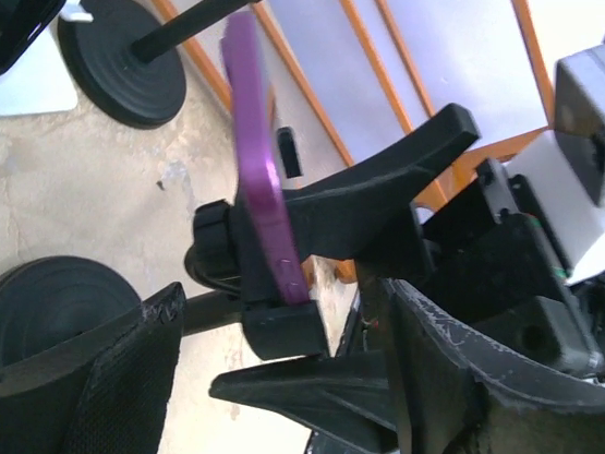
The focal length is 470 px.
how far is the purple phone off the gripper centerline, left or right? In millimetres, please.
My estimate is 4 mm to the left.

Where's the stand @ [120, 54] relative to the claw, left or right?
Left for the stand @ [120, 54].

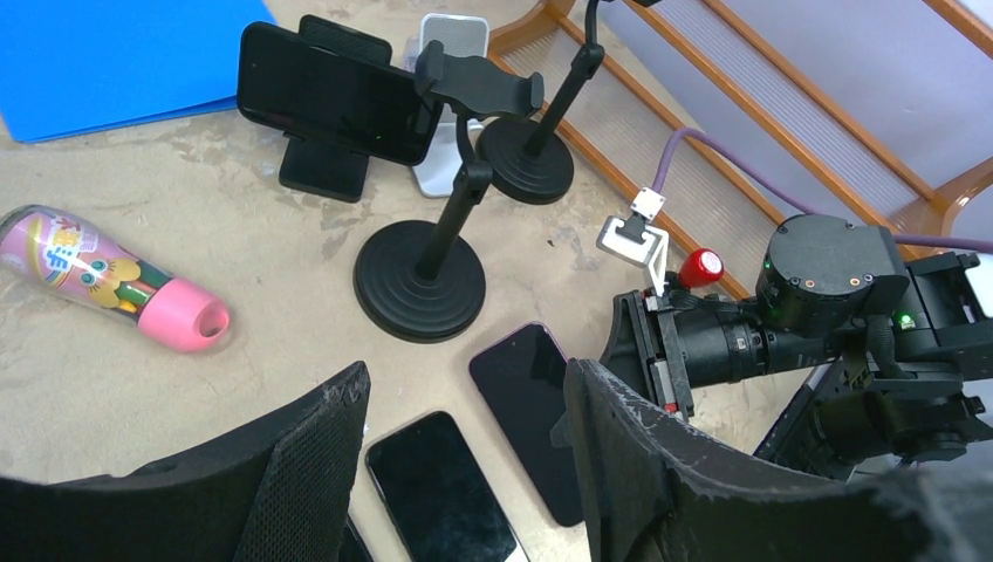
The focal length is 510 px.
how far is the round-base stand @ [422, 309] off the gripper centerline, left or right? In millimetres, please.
My estimate is 58 mm to the left.

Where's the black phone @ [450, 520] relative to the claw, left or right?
Left for the black phone @ [450, 520].

